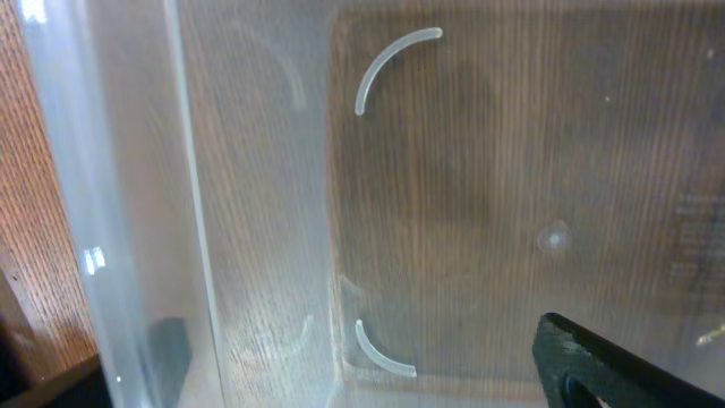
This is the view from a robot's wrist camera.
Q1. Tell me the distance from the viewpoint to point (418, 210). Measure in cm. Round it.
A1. It's 15 centimetres away.

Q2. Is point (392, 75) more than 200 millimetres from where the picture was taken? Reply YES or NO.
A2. NO.

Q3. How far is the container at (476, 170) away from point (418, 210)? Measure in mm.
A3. approx 26 millimetres

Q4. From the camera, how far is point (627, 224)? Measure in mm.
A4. Around 140 millimetres.

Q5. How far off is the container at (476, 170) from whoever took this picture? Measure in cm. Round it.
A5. That's 14 centimetres.

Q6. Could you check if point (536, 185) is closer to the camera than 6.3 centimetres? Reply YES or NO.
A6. NO.

